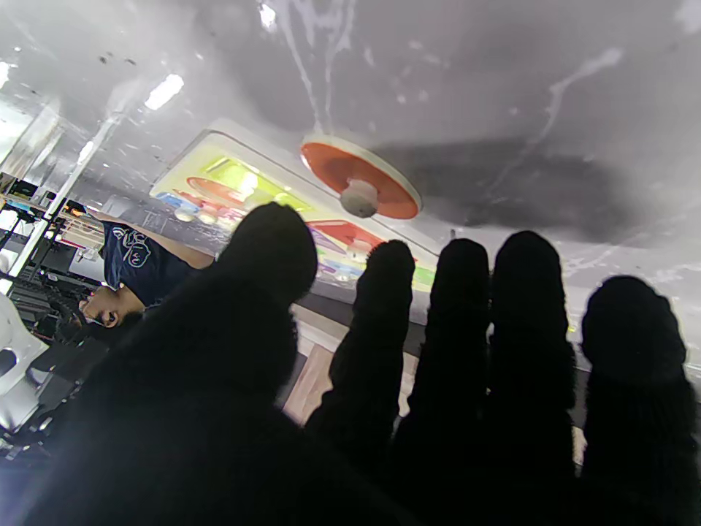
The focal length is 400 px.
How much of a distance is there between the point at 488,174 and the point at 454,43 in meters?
0.042

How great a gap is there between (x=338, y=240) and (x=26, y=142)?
25.5 centimetres

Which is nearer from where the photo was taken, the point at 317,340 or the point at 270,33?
the point at 270,33

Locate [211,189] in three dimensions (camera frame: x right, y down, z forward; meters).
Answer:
(-0.073, -0.039, 0.223)

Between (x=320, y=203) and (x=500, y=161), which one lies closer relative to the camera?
(x=500, y=161)

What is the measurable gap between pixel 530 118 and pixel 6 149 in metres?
0.455

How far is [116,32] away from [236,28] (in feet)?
0.146

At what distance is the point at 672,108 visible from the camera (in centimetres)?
5.9

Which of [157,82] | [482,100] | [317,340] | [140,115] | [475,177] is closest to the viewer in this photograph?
[482,100]

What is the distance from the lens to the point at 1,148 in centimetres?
38.0

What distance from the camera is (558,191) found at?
0.096 metres

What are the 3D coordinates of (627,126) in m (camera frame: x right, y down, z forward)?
(0.051, -0.025, 0.067)

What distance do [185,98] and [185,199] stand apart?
0.161 meters

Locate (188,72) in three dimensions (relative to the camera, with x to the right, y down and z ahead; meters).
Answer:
(-0.045, -0.053, 0.116)

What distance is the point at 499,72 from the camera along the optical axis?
0.223 ft

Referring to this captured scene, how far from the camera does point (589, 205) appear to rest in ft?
0.316

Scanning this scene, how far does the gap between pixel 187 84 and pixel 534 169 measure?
10.2cm

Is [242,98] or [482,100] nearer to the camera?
[482,100]

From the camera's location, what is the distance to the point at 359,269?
0.297 meters

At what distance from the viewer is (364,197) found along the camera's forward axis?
13.0cm

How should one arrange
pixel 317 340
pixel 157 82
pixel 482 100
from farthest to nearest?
1. pixel 317 340
2. pixel 157 82
3. pixel 482 100

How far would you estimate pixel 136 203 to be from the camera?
1.351 ft

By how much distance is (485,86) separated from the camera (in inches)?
2.87
